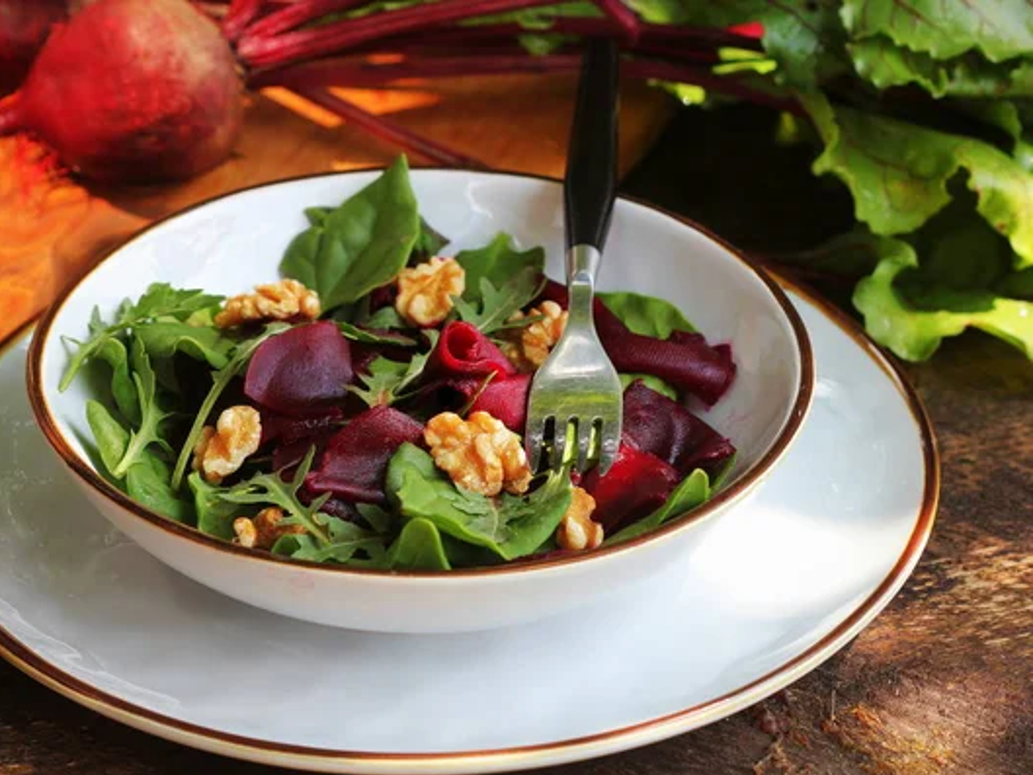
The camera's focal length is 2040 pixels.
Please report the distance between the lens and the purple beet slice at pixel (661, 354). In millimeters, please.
The depth is 554 millimetres.

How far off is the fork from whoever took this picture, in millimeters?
The camera is 585 millimetres from the fork.

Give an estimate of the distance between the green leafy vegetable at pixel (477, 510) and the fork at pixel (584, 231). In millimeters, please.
Around 122 millimetres, point to point.

